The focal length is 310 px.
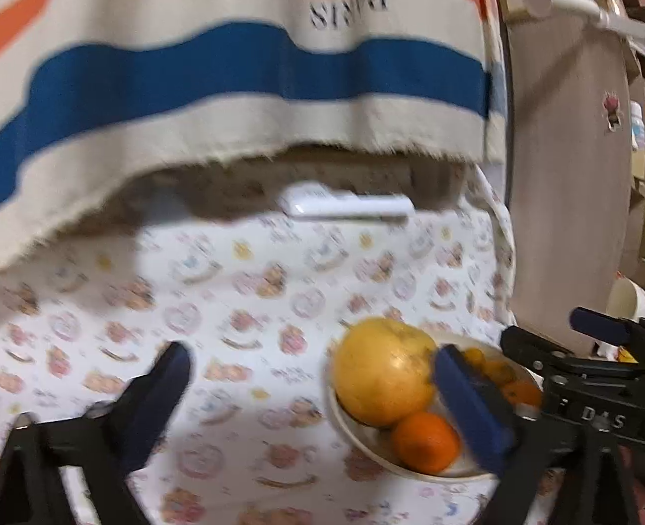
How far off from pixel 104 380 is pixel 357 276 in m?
0.294

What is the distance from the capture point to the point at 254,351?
12.13 inches

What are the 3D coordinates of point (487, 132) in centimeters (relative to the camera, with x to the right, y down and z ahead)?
(19.2, -14.8, 29.9)

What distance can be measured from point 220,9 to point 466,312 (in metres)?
0.446

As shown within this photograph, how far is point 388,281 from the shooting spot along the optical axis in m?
0.364

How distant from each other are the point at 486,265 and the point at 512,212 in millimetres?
93

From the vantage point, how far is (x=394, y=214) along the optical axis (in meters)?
0.327

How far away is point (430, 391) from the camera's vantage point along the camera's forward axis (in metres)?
0.200

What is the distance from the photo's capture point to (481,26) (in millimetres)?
243

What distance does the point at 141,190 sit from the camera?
244 mm

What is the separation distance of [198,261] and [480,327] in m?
0.398

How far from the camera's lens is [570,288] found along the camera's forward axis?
325 mm

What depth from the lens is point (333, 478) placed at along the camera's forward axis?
0.177 m

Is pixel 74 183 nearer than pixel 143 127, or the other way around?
pixel 74 183

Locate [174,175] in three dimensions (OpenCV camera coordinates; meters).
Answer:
(-0.136, -0.080, 0.253)

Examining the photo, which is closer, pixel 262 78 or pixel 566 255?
pixel 262 78

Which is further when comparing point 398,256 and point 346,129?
point 398,256
